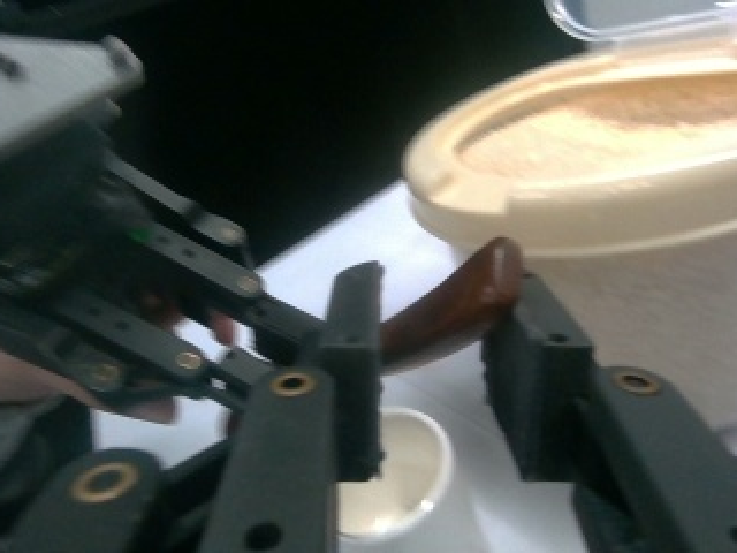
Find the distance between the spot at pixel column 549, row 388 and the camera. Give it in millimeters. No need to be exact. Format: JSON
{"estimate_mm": 71}

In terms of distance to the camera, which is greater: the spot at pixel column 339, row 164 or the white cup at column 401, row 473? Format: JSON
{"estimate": "spot at pixel column 339, row 164"}

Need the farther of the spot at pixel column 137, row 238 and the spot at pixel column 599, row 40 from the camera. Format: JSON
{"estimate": "spot at pixel column 599, row 40"}

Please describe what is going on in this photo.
A dark gripper with two jaws is in the foreground, with a glossy brown handle-like object between them. Below and behind it, a white cup and a large open tub of pale grainy material stand on a white surface. Another mechanical arm-like part and some of a person's hand are on the left, against a dark background.

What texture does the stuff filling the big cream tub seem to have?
Grainy or powdery

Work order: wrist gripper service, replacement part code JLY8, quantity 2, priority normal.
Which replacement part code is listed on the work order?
JLY8

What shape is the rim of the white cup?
Round

